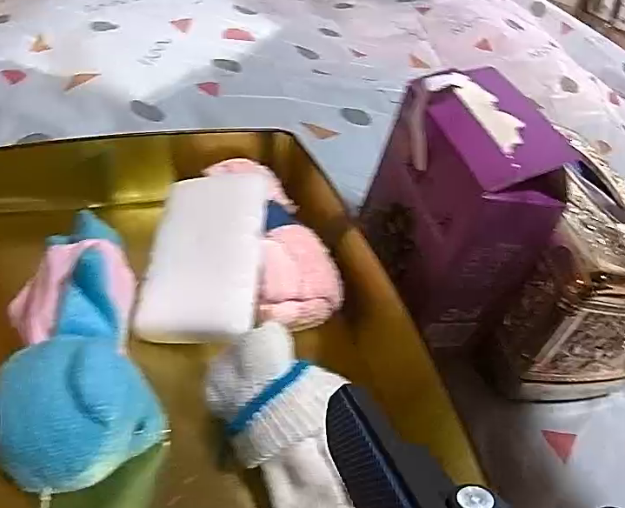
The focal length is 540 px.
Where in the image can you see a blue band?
(269, 397)

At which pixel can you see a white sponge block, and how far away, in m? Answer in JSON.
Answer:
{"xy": [204, 263], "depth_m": 0.270}

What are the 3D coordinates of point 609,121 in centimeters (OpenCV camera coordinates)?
(41.0, -16.5, 62.1)

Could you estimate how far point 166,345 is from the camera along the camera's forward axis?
0.895 ft

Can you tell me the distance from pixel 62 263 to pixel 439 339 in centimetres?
20.8

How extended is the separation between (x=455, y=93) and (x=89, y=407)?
0.237 m

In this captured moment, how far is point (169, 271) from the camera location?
26.6cm

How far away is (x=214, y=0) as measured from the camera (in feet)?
2.045

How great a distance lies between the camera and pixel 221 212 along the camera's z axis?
11.36 inches

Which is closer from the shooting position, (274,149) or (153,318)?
(153,318)

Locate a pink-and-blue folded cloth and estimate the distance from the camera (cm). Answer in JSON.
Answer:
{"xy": [69, 284], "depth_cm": 20.5}

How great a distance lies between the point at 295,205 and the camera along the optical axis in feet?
1.122

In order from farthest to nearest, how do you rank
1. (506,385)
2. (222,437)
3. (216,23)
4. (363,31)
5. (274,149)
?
(363,31) → (216,23) → (274,149) → (506,385) → (222,437)

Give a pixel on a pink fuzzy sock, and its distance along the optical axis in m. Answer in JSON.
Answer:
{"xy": [295, 275], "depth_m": 0.279}

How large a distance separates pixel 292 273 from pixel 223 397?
0.272 feet

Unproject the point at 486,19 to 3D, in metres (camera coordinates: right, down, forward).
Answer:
(0.283, -0.340, 0.727)

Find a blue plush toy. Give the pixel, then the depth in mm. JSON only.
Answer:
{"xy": [74, 417], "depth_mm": 163}

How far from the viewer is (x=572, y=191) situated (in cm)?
28.9

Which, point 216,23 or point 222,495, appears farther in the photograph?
point 216,23

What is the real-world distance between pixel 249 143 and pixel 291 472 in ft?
0.722

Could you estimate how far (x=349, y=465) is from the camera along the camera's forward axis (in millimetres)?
102

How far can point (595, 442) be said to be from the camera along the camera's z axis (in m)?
0.296

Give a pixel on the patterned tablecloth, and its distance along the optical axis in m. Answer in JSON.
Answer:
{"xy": [78, 53], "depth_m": 0.470}
